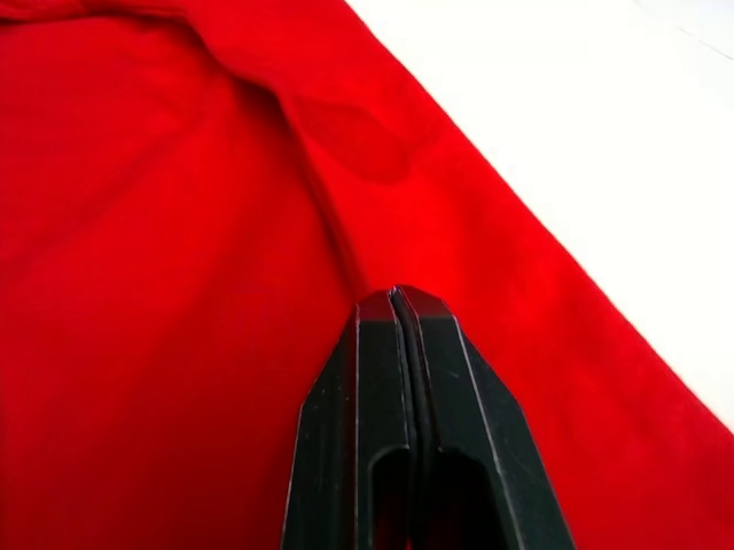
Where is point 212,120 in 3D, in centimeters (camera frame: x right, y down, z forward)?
(-5.1, -5.0, 14.8)

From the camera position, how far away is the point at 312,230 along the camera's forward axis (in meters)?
0.12

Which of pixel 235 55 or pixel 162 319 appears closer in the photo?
pixel 162 319

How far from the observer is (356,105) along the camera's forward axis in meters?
0.16

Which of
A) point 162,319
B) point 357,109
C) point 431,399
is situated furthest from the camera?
point 357,109

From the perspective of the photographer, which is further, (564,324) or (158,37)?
(158,37)

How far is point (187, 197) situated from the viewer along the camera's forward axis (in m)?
0.13

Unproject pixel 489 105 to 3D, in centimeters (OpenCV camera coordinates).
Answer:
(5.1, -6.9, 18.6)

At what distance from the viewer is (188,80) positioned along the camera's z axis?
0.16 metres

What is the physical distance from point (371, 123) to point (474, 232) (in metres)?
0.06

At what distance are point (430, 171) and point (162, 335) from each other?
9.0 cm

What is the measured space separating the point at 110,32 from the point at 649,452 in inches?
8.82

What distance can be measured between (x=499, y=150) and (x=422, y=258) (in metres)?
0.07

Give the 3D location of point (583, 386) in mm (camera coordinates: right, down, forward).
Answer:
(48, 25, 99)

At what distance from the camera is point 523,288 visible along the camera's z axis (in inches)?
4.46

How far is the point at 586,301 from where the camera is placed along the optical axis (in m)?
0.11

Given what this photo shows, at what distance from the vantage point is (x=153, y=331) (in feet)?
0.34

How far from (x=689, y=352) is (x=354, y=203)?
91 mm

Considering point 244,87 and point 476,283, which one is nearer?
point 476,283

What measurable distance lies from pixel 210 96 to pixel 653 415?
0.525 ft

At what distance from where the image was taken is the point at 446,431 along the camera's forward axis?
55mm

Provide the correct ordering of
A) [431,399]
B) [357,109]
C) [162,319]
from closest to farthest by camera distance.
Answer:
[431,399], [162,319], [357,109]

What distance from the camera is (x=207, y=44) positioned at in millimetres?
168
